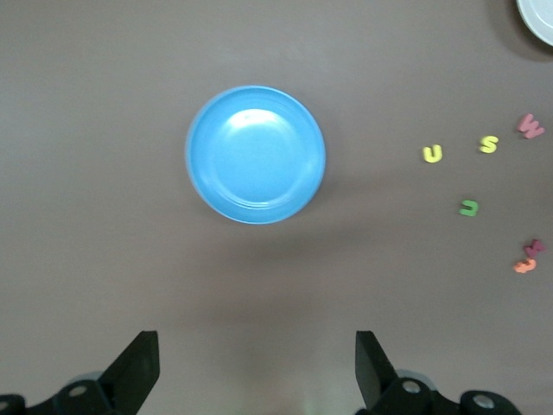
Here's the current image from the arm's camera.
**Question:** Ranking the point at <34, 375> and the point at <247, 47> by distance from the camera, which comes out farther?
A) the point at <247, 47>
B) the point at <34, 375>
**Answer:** B) the point at <34, 375>

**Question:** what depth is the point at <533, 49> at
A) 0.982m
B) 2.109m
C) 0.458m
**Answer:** C) 0.458m

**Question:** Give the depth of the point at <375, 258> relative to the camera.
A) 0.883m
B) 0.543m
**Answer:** B) 0.543m

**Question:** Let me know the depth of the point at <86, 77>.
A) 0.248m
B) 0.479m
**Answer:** B) 0.479m

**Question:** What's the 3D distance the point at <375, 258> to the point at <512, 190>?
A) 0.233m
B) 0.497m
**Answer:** A) 0.233m

